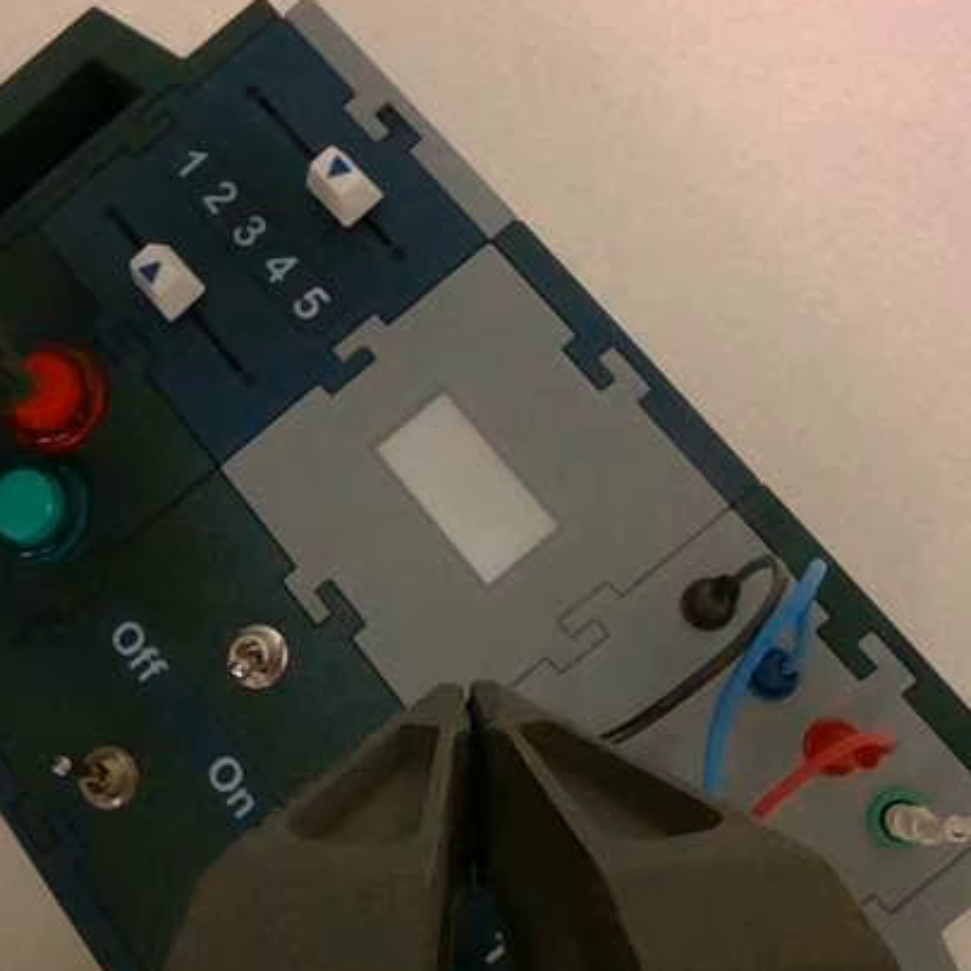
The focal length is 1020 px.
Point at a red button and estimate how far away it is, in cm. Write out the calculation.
Location: (56, 417)
Edges: (50, 453), (73, 350)
Span in the image = √((73 − 50)² + (453 − 350)²) = 106 px
Actual span ≈ 3.1 cm
Depth = focal length × actual span / span in the image = 1020 × 3.1 / 106 = 29.8 cm
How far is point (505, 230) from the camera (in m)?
0.286
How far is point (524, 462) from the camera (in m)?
0.277
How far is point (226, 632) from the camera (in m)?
0.284
